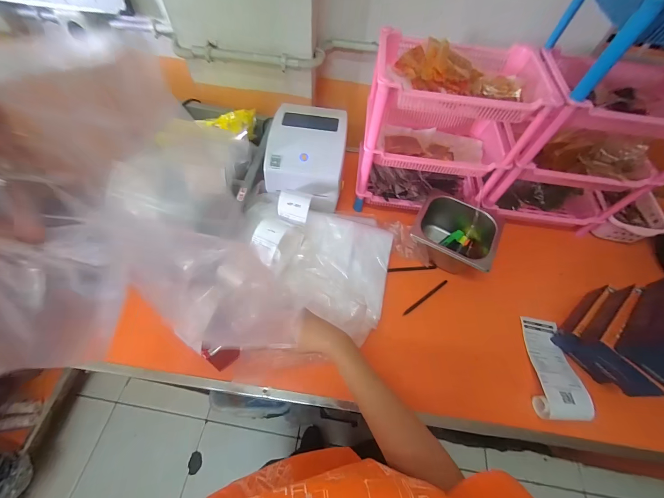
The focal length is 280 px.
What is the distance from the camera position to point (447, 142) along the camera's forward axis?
0.689 metres

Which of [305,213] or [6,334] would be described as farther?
[305,213]

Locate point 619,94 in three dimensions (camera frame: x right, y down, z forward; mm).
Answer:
(521, -279, 513)

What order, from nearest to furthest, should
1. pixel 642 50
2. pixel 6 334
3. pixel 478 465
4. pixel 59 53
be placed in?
1. pixel 6 334
2. pixel 642 50
3. pixel 59 53
4. pixel 478 465

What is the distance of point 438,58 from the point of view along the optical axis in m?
0.500

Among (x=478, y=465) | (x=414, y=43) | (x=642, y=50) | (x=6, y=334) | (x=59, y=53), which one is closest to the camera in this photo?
(x=6, y=334)

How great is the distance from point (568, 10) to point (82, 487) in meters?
2.014

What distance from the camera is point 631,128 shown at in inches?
22.50

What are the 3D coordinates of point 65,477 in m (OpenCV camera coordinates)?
(-1.019, 0.872, 1.083)

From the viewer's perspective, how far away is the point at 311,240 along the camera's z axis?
25.38 inches

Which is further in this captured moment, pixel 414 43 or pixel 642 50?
pixel 642 50

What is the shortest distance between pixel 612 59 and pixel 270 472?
706 mm

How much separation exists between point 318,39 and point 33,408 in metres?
1.509

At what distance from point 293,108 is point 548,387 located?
2.552ft

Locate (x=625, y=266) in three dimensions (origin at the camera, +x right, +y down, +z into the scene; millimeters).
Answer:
(642, 38, 619)

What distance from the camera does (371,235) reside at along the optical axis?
64.9cm

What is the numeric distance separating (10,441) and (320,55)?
1.558 m

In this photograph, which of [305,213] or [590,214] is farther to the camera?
[590,214]

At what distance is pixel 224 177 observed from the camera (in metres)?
0.597

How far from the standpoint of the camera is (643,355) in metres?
0.442

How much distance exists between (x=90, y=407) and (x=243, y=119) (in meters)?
1.356

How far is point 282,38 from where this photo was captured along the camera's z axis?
0.644 m

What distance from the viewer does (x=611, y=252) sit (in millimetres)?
675
